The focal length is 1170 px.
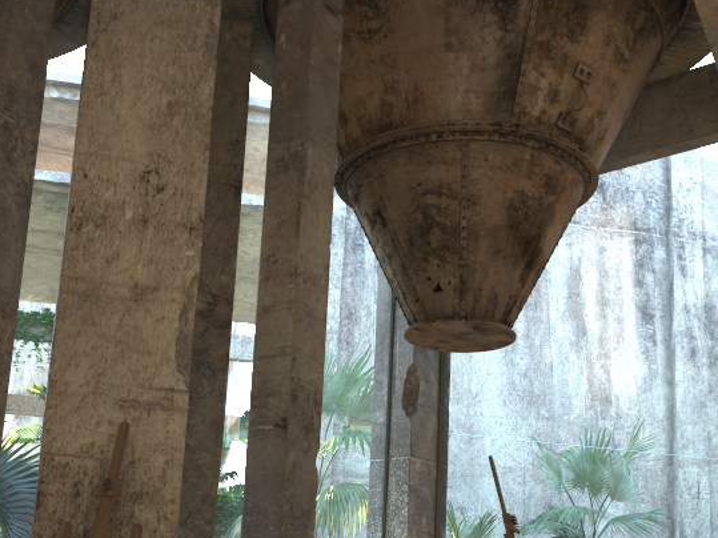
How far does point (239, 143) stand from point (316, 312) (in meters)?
2.83

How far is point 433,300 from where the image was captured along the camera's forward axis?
28.1 ft

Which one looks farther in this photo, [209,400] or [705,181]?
[705,181]

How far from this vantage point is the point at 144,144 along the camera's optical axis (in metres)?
5.51

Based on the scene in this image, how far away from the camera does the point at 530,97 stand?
8401mm

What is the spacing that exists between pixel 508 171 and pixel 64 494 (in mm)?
4523

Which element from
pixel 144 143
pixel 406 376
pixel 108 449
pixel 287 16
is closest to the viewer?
pixel 108 449

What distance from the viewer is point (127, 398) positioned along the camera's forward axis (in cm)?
510

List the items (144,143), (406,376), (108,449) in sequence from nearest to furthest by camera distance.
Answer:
1. (108,449)
2. (144,143)
3. (406,376)

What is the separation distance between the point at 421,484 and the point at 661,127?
12.5ft

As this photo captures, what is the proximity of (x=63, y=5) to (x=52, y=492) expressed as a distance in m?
5.44

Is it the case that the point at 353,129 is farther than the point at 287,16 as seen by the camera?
Yes

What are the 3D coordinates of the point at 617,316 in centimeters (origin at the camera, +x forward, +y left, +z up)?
(5438, -1162, -222)

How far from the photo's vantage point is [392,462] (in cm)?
1106

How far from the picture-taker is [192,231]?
5.42 meters

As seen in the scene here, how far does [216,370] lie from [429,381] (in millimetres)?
3124

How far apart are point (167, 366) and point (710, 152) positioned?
27.6m

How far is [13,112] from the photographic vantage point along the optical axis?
6987 mm

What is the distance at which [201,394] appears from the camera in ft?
28.7

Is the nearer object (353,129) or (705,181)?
(353,129)

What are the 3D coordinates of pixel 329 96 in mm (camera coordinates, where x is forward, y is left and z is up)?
(7565, 195, 1082)

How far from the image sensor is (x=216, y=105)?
955cm

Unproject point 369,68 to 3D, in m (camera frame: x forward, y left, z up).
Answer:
(8.58, -0.06, 1.42)
